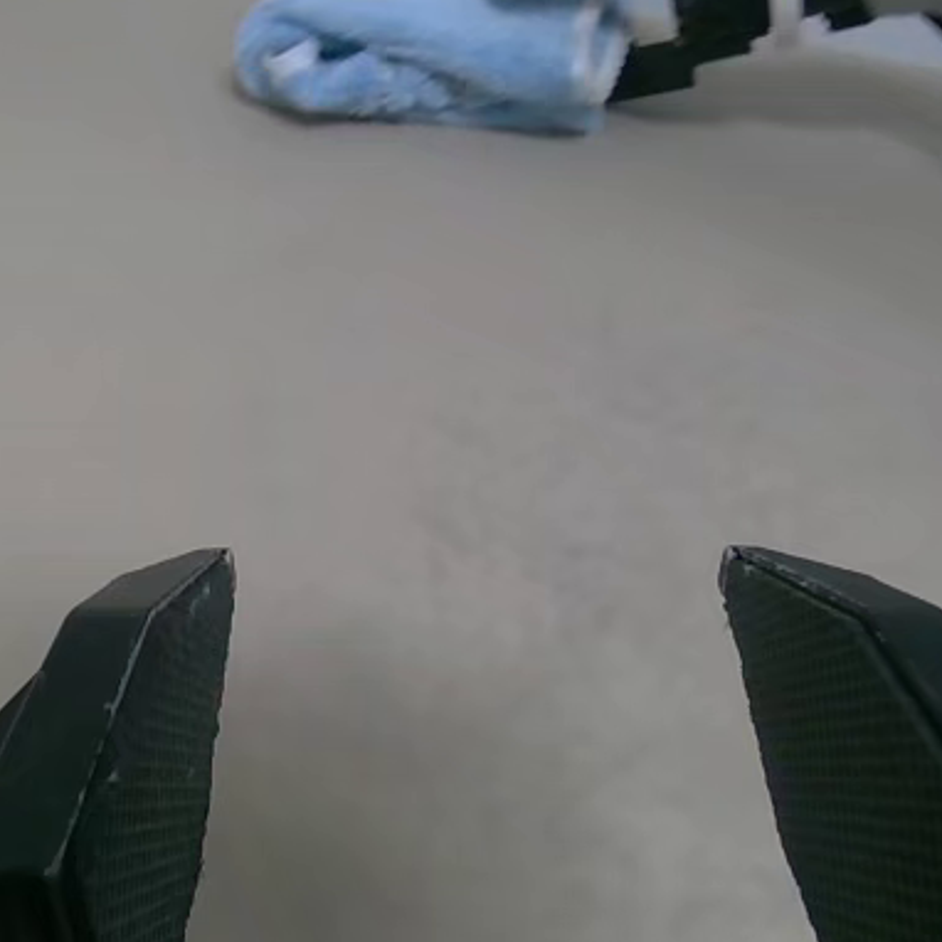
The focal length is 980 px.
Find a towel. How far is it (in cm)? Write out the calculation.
Pixel: (425, 18)
Edges: (251, 12), (632, 37)
Span in the image = √((632 - 251)² + (37 - 12)²) = 382 px
Real span ≈ 14.6 cm
Distance from the camera = focal length × real span / span in the image = 980 × 14.6 / 382 = 37.5 cm
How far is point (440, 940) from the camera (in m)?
0.15
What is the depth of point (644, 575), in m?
0.21
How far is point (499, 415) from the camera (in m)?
0.25
